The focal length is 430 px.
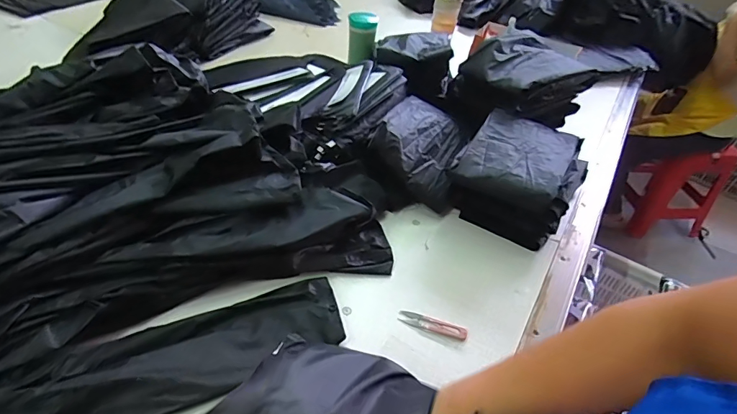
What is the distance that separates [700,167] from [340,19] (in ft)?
6.347

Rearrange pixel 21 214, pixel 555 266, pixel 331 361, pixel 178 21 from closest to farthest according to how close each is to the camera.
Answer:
pixel 331 361 < pixel 21 214 < pixel 555 266 < pixel 178 21

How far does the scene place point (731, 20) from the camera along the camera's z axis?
181.2 centimetres

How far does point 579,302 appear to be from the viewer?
122.0cm

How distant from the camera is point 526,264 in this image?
0.771 m

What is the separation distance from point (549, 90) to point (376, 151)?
1.517 ft

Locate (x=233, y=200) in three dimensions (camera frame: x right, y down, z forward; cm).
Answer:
(-20.9, -1.1, 66.4)

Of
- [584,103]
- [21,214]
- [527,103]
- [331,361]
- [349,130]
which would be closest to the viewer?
[331,361]

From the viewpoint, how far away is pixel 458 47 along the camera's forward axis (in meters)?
1.743

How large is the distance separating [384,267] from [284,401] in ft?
1.090

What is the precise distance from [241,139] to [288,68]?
16.78 inches

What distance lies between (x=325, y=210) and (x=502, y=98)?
56.9cm

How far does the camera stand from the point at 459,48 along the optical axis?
1.743m

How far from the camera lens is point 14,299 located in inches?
20.83

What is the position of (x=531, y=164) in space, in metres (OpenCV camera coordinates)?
(0.302, -0.079, 0.794)

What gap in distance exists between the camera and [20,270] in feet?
1.747

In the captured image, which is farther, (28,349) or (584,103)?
(584,103)

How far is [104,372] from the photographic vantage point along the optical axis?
1.690ft

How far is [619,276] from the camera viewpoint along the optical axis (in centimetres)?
148.7

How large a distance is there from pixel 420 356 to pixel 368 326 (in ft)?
0.283

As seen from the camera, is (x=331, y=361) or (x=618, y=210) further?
(x=618, y=210)

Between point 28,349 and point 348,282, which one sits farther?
point 348,282

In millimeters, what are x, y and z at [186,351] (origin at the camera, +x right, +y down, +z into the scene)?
(-242, 192, 568)
